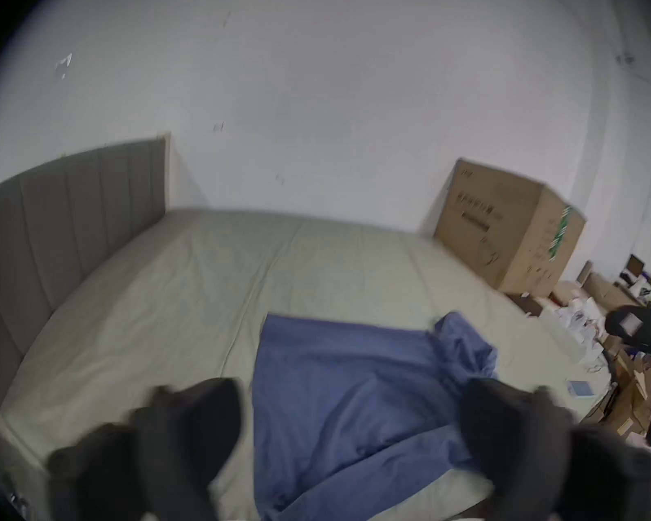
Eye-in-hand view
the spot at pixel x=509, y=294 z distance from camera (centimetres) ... 79
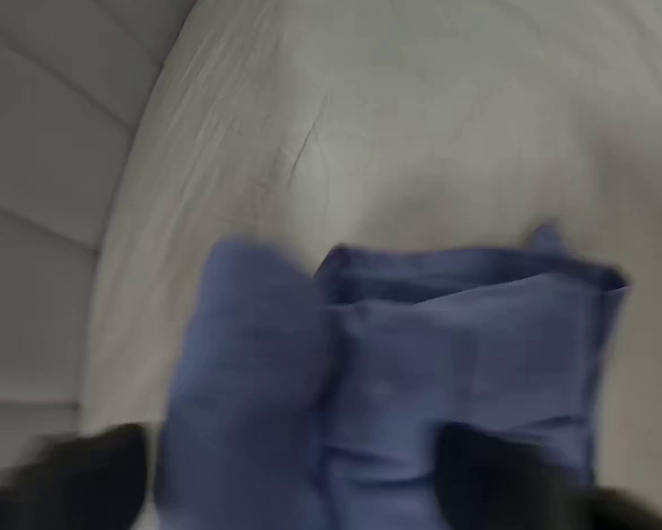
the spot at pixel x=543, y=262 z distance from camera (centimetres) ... 14
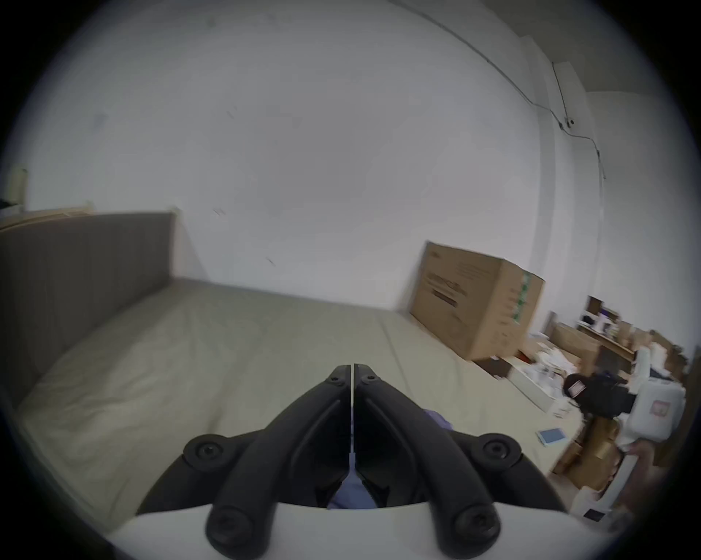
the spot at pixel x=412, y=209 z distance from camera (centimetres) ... 121
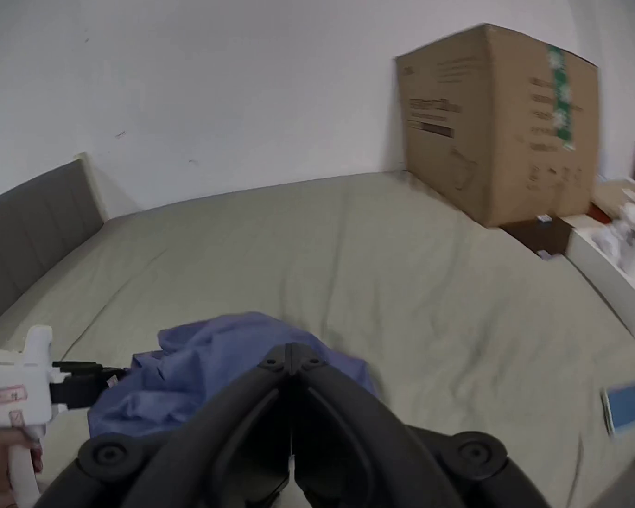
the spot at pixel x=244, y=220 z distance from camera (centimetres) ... 78
